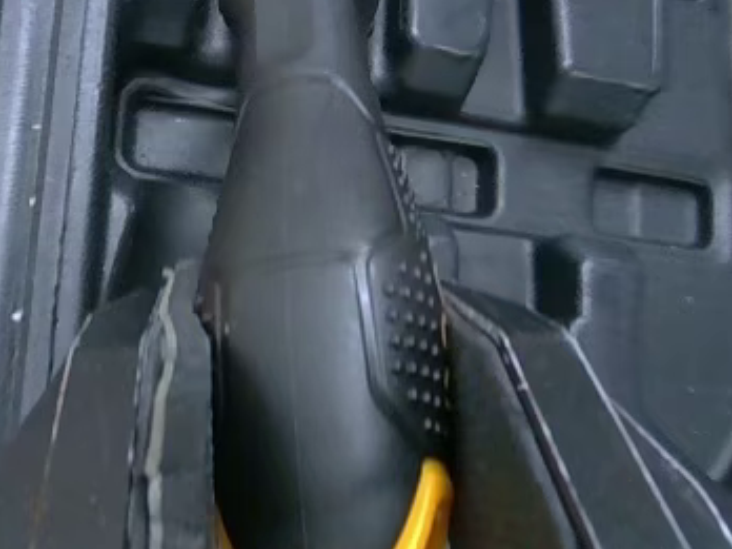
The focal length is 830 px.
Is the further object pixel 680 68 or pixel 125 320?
pixel 680 68

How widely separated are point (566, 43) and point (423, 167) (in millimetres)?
34

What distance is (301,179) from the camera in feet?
0.276

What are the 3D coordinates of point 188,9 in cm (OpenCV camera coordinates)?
(-2.7, -4.0, 12.4)

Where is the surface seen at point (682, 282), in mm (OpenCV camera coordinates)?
(59, 2, 163)

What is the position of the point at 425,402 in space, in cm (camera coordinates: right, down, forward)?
(0.5, 1.2, 7.6)

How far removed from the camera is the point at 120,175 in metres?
0.118

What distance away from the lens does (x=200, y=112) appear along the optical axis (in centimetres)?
12.7

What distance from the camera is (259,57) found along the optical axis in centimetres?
9.8

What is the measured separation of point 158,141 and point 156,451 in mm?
72

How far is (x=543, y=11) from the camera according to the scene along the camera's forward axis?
0.511 feet

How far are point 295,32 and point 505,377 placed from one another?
5.0 centimetres

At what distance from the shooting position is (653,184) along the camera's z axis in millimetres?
165

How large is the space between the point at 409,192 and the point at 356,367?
0.99 inches

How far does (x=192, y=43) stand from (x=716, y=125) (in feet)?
0.341

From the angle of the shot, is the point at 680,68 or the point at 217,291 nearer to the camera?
the point at 217,291

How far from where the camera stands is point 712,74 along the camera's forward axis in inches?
6.69

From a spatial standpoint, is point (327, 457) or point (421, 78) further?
point (421, 78)

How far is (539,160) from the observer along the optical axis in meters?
0.155

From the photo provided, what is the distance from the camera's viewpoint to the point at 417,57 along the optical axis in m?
0.141
